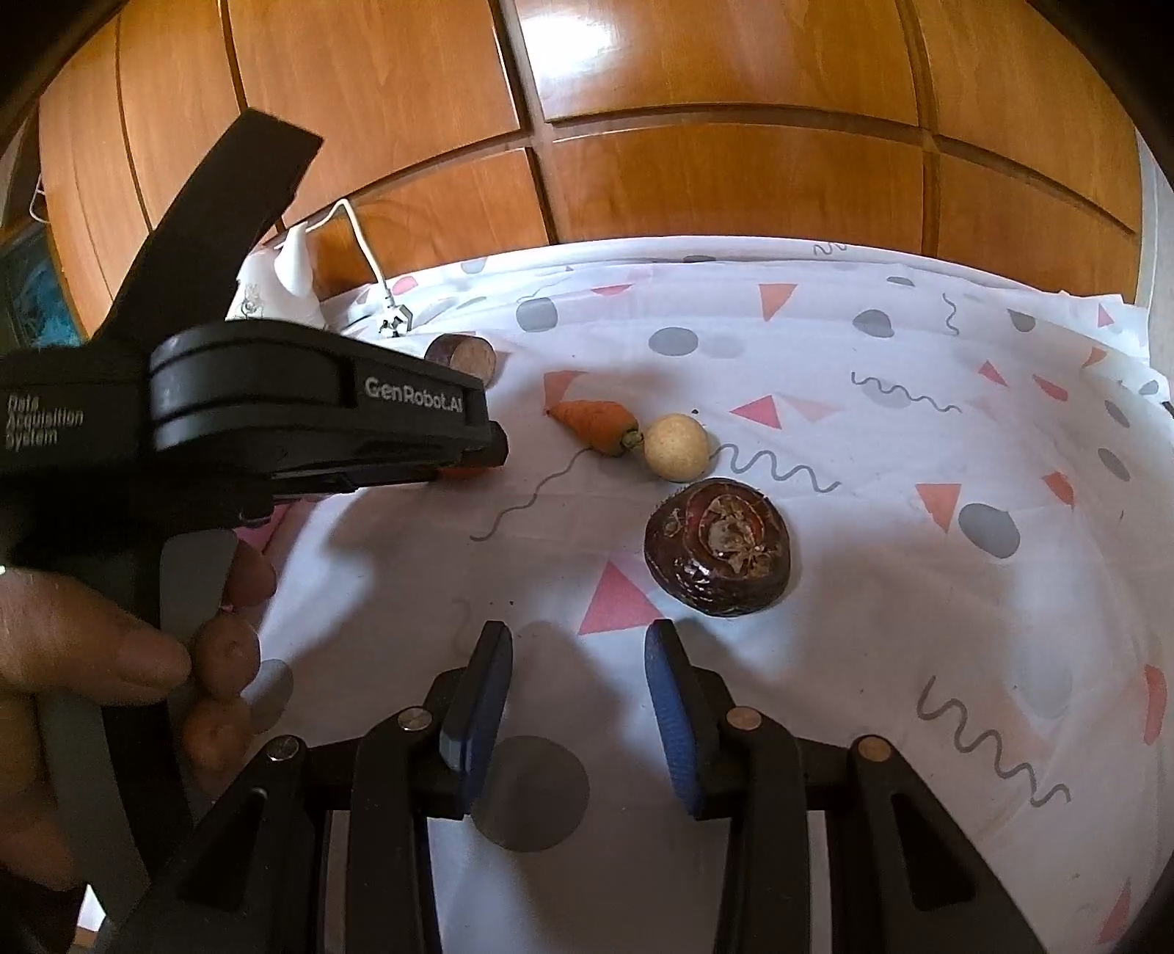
would the small carrot @ x=605, y=425 be more than 0.04 metres across
Return a boolean.
Answer: false
Which one is more distant from the lens: the patterned cloth or the round potato-like fruit @ x=715, y=541?
Answer: the patterned cloth
Q: distance between the round potato-like fruit @ x=715, y=541 and the patterned cloth @ x=955, y=439, in m? No need to be exact.
Answer: about 0.15 metres
